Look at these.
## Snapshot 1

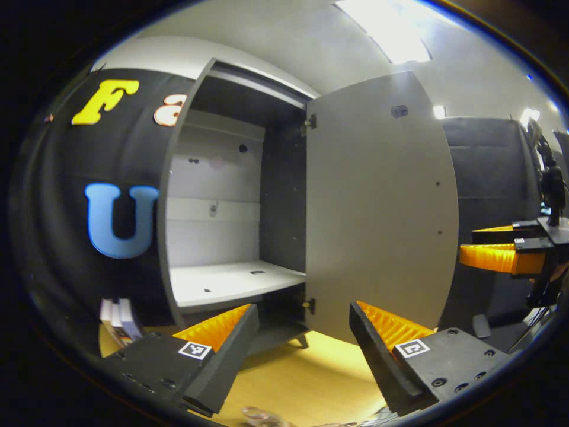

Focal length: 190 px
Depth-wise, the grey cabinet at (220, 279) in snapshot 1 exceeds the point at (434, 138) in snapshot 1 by 20.5 cm.
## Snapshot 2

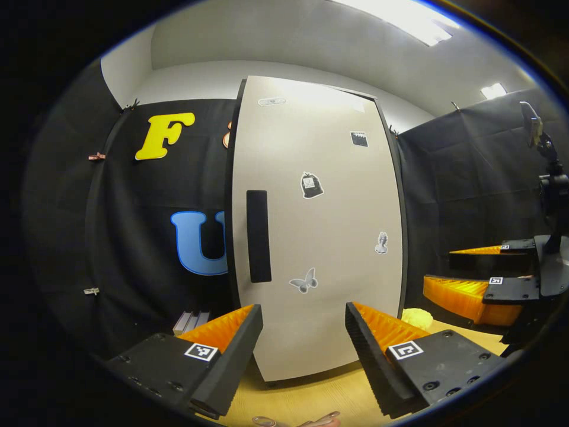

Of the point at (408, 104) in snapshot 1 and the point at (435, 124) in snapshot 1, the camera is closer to the point at (435, 124) in snapshot 1.
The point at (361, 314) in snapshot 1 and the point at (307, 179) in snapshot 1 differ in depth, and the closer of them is the point at (361, 314) in snapshot 1.
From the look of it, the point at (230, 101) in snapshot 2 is 88.6 cm from the camera.
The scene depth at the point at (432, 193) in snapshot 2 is 95.6 cm.
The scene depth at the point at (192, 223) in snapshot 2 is 72.7 cm.
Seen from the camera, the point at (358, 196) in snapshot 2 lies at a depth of 35.8 cm.
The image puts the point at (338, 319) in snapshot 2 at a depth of 32.3 cm.
